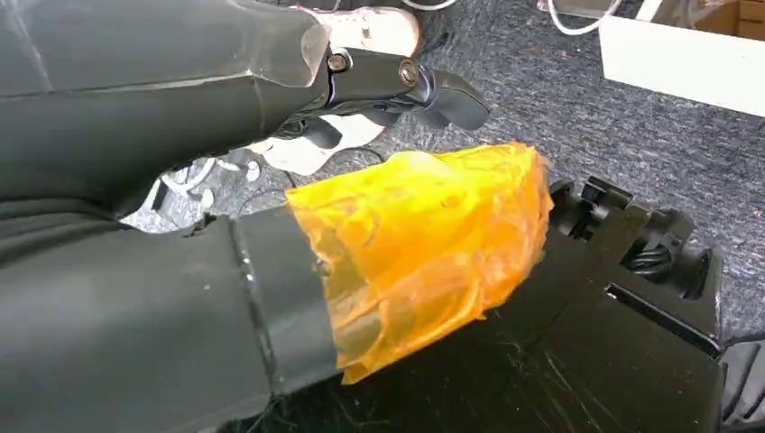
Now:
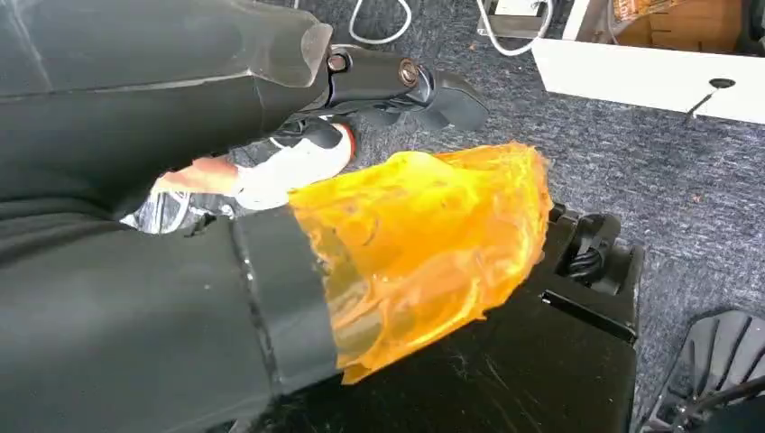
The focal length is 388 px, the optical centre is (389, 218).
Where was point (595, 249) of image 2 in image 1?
[665, 247]
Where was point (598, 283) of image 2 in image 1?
[663, 286]
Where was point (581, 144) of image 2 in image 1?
[634, 140]
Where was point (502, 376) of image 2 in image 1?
[563, 374]
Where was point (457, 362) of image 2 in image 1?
[512, 349]
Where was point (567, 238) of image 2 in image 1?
[638, 229]
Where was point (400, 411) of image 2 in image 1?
[443, 398]
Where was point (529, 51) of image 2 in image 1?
[593, 32]
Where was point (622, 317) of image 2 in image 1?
[702, 327]
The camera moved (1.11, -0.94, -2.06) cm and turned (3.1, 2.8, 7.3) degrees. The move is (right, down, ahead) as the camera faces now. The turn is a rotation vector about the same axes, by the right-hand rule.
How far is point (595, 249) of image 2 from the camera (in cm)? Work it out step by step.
In image 1: (665, 247)
Lens distortion: small
Without the rotation = (665, 247) rotated by (-3.1, -2.8, -7.3) degrees = (641, 234)
Disparity in x = 641 - 595 = 46 px
Pixels from centre = 641 - 389 = 252 px
Depth = (focal length * move right - pixels from centre * move ahead) / disparity = (388 * 1.11 - 252 * (-2.06)) / 46 = (430.68 - (-519.12)) / 46 = 949.8 / 46 = 20.6 cm
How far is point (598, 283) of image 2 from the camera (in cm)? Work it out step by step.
In image 1: (663, 286)
Lens distortion: small
Without the rotation = (663, 286) rotated by (-3.1, -2.8, -7.3) degrees = (645, 272)
Disparity in x = 645 - 598 = 47 px
Pixels from centre = 645 - 389 = 256 px
Depth = (focal length * move right - pixels from centre * move ahead) / disparity = (388 * 1.11 - 256 * (-2.06)) / 47 = (430.68 - (-527.36)) / 47 = 958.04 / 47 = 20.4 cm
